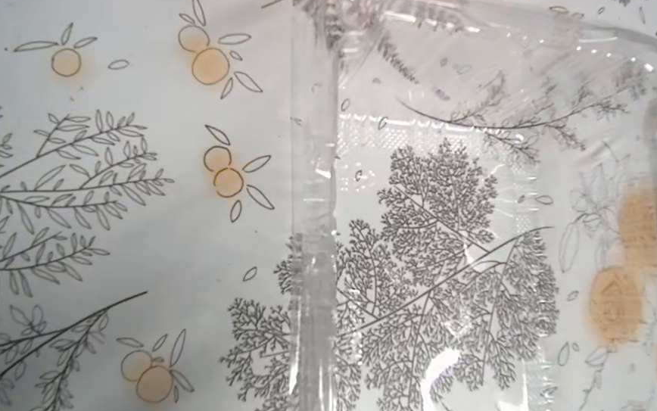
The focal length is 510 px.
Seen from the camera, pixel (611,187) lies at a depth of 0.22 m.
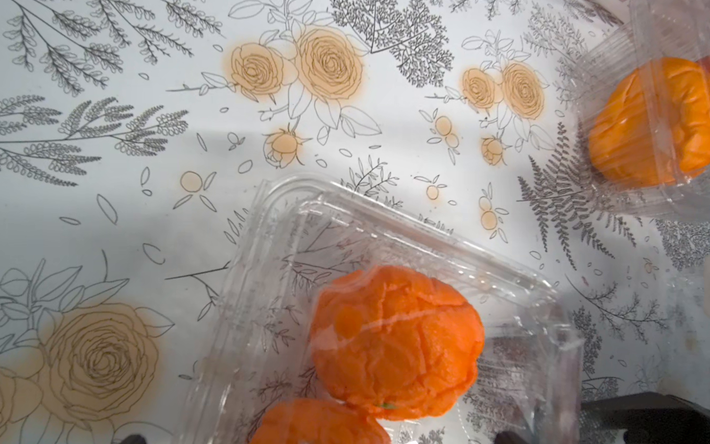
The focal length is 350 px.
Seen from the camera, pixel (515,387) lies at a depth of 0.21 m.
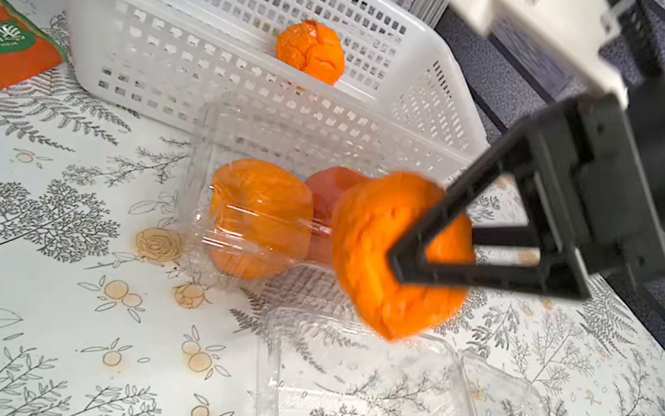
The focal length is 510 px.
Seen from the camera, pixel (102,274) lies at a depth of 0.33 m.
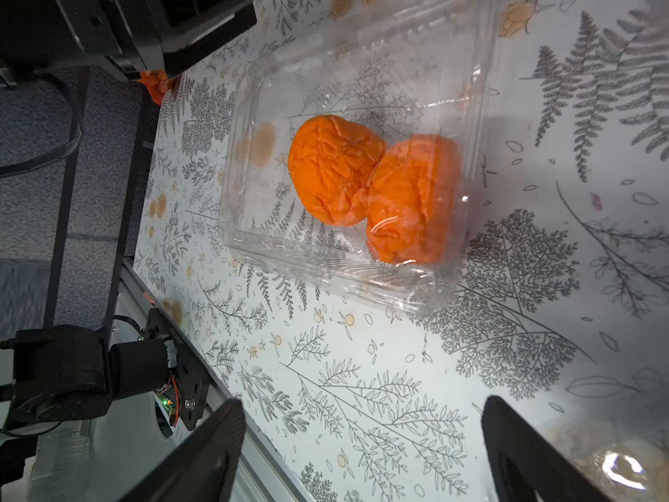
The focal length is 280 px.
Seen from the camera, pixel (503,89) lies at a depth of 0.15 m.
